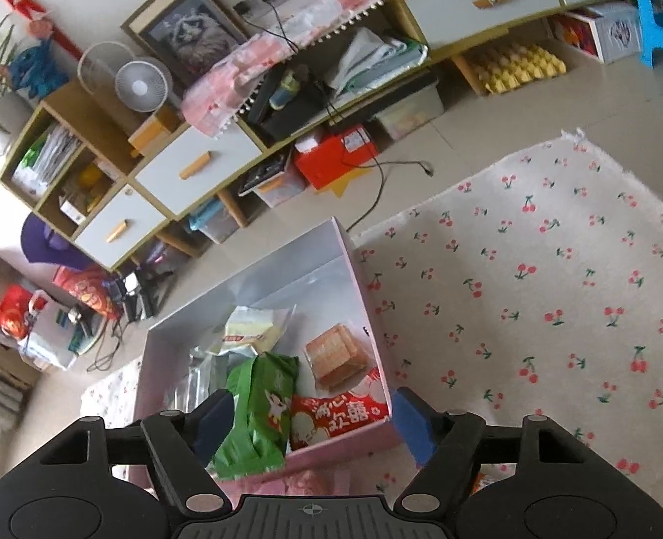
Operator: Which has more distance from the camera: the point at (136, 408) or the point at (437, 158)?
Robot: The point at (437, 158).
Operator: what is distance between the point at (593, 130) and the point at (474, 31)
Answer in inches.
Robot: Roughly 15.4 inches.
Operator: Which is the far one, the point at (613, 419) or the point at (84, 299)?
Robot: The point at (84, 299).
